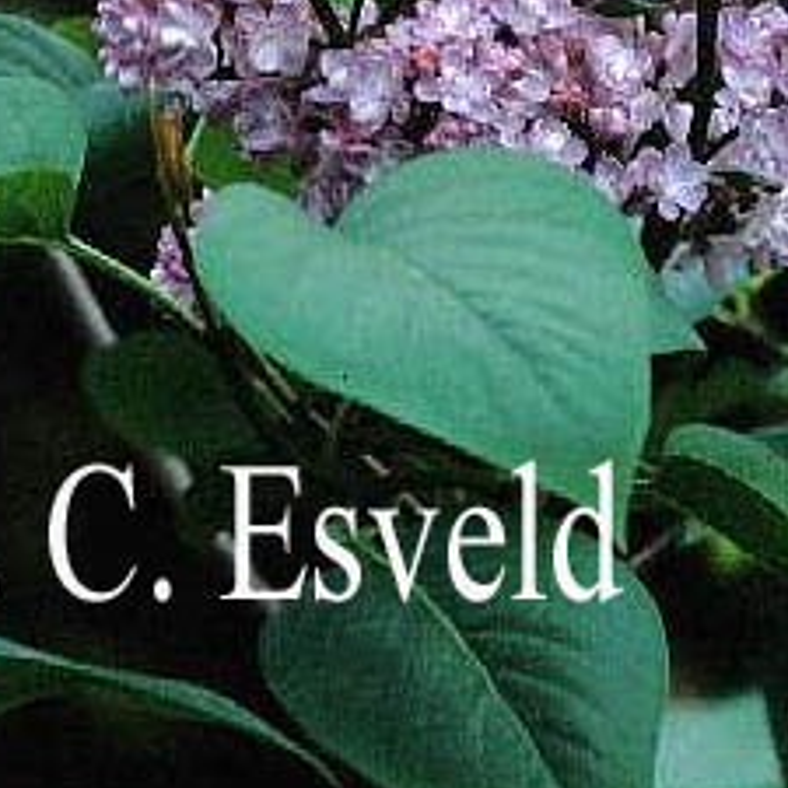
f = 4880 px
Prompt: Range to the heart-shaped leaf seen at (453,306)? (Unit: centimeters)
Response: Somewhere near 79.0 centimeters.

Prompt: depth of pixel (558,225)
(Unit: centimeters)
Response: 80.1 centimeters from the camera.

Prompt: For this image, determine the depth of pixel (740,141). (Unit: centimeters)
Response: Close to 87.7 centimeters.

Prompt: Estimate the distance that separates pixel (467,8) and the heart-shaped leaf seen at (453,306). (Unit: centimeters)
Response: The distance is about 8.4 centimeters.

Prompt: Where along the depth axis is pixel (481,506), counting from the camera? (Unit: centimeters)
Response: 90.6 centimeters.

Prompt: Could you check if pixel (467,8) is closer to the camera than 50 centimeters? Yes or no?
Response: No

